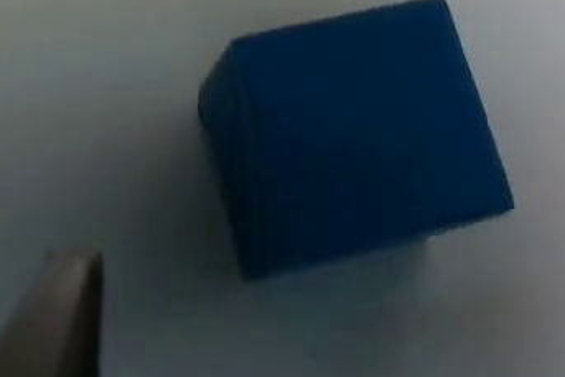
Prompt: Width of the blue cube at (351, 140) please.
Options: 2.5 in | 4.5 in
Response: 2.5 in

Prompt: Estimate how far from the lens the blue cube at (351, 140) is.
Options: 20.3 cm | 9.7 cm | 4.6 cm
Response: 20.3 cm

